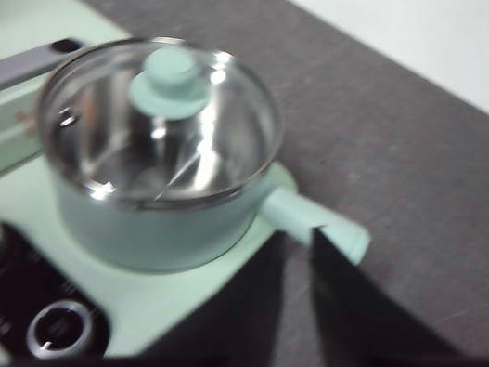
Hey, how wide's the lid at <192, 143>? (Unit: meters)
Probably around 0.153m.
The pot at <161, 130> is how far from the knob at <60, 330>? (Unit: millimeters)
Around 137mm.
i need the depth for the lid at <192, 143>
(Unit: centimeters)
It's 31.0cm away.
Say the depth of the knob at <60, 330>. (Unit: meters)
Around 0.242m.
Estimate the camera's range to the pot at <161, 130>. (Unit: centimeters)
That's 30.2cm.
